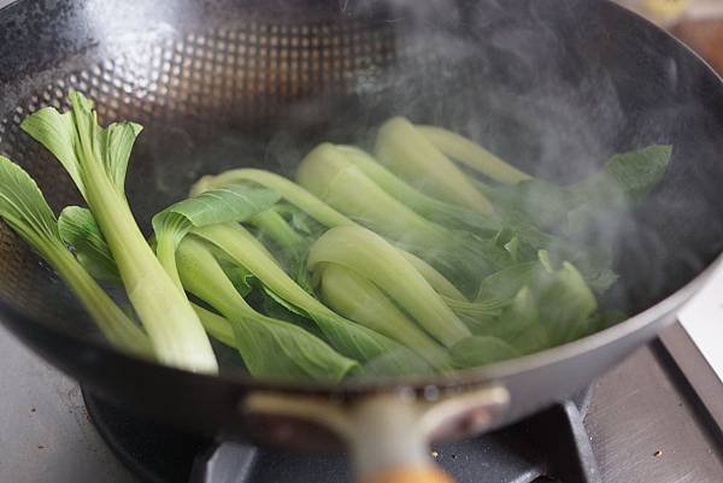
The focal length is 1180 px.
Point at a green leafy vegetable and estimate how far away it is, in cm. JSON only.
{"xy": [122, 229], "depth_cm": 47.6}
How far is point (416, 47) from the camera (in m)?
0.57
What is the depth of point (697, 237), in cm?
46.2
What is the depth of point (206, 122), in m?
0.56
